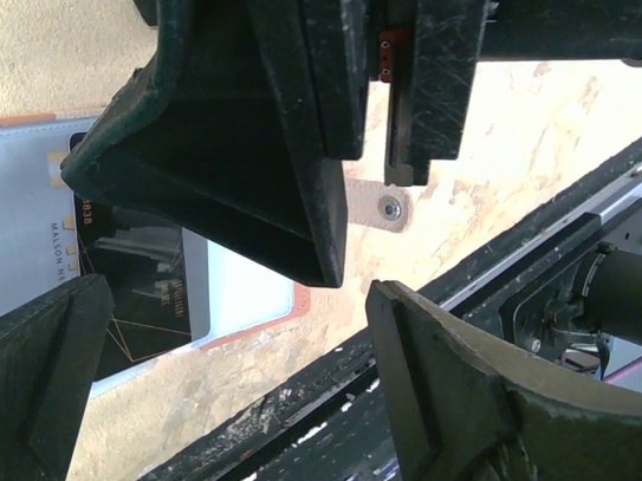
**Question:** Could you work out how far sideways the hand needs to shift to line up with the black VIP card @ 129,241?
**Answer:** It comes to 3.9 centimeters left.

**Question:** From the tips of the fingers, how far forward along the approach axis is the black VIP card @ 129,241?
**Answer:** Around 2.8 centimeters to go.

